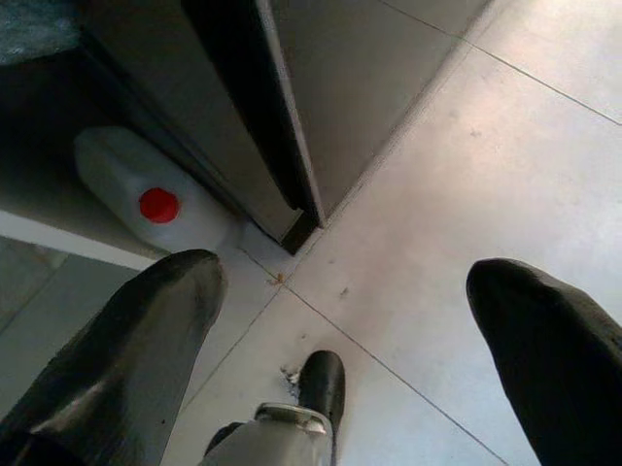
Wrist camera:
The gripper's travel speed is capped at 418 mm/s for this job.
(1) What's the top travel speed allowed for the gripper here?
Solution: 418 mm/s
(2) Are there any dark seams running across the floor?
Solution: Yes, there are.
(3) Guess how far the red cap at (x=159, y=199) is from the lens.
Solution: 19.1 inches
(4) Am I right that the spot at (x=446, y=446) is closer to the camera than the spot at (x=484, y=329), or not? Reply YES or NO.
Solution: NO
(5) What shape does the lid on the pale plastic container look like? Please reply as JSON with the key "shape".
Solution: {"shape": "round"}
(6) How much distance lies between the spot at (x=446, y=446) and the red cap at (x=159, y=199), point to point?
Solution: 21.4 inches
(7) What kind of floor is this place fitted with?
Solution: Pale tiled floor
